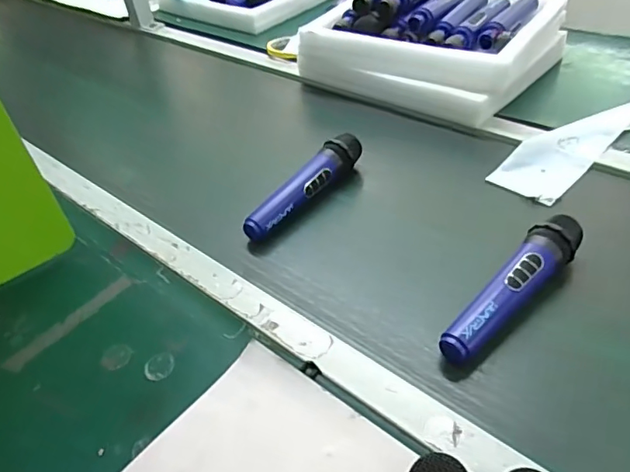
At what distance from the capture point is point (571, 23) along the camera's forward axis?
2.267 metres

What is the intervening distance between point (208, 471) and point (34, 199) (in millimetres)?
477

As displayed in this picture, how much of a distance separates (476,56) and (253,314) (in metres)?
0.483

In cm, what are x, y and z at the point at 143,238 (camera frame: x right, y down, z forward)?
(-21.0, 0.3, 64.7)

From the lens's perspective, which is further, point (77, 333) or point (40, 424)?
point (77, 333)

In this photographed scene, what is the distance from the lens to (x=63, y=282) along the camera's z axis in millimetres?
600

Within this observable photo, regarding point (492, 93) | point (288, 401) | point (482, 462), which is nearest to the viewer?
point (482, 462)

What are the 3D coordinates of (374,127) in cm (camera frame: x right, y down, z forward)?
(9.4, -17.2, 83.9)

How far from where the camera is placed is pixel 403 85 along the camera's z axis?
820mm

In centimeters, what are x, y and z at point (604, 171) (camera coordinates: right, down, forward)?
(36.0, -8.1, 65.9)

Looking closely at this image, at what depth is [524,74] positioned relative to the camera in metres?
0.778

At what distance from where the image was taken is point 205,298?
560mm

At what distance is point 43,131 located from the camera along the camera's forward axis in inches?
40.98

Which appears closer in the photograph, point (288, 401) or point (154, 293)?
point (288, 401)

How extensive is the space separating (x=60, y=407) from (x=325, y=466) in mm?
249

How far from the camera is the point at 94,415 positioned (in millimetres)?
468

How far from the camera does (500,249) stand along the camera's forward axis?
0.587 metres

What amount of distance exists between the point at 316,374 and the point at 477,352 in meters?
0.145

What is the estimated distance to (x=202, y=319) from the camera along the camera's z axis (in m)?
0.537

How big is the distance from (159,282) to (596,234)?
48.6 centimetres

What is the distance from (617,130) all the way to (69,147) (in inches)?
37.00

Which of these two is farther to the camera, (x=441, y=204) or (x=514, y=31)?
(x=514, y=31)

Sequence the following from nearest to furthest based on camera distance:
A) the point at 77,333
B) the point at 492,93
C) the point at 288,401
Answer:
the point at 288,401 → the point at 77,333 → the point at 492,93
